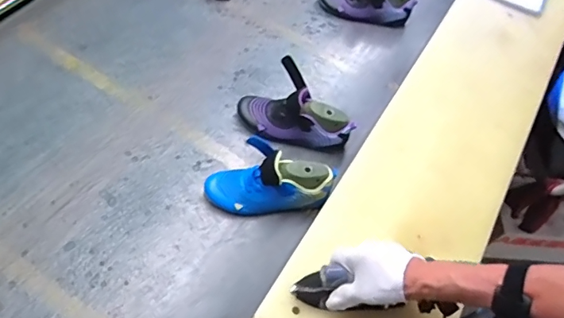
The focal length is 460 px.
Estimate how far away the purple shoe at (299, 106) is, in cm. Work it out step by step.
Opposite edges: (281, 58), (352, 130)
Real span across the line of sight: about 18.9 cm
Apparent span = sqrt((352 - 281)^2 + (130 - 58)^2) = 101 px
Depth = focal length * real span / apparent span = 460 * 18.9 / 101 = 86.1 cm
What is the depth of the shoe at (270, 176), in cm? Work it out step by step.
Opposite edges: (207, 177), (336, 176)
Real span across the line of sight: about 22.2 cm
Apparent span = sqrt((336 - 207)^2 + (177 - 176)^2) = 129 px
Depth = focal length * real span / apparent span = 460 * 22.2 / 129 = 79.2 cm
